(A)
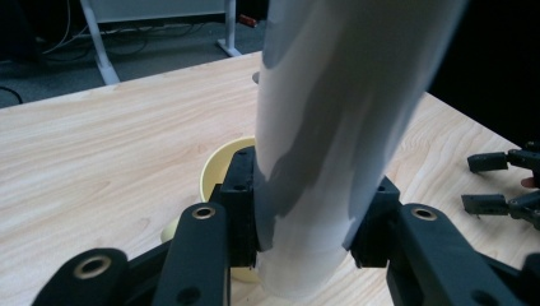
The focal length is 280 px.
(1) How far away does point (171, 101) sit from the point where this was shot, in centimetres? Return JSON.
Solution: {"value_cm": 39.1}
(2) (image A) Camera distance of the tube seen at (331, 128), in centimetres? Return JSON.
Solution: {"value_cm": 4.7}
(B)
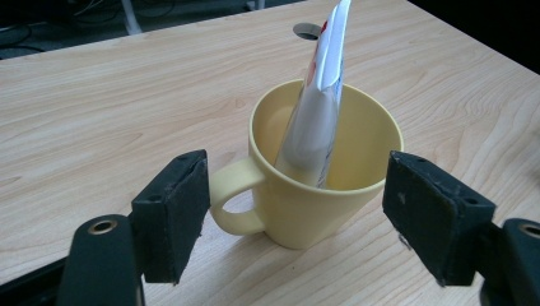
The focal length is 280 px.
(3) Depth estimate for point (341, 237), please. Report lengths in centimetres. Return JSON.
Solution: {"value_cm": 22.2}
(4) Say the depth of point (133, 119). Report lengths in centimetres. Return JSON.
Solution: {"value_cm": 27.5}
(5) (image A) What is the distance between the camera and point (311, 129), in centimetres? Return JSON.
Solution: {"value_cm": 4.8}
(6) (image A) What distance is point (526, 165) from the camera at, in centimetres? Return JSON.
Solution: {"value_cm": 32.5}
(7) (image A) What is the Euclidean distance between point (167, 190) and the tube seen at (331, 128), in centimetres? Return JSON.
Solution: {"value_cm": 27.3}
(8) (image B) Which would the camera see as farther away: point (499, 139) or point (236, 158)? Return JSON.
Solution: {"value": "point (499, 139)"}
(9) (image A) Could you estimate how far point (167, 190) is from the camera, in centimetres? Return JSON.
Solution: {"value_cm": 29.0}
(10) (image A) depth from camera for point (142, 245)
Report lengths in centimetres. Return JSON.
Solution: {"value_cm": 24.7}
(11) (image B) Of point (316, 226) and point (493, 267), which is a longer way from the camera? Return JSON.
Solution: {"value": "point (316, 226)"}
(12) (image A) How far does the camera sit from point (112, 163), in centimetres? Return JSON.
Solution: {"value_cm": 30.4}
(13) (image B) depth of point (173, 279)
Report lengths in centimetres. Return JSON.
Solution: {"value_cm": 7.2}
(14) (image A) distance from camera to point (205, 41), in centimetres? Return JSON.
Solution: {"value_cm": 191.7}
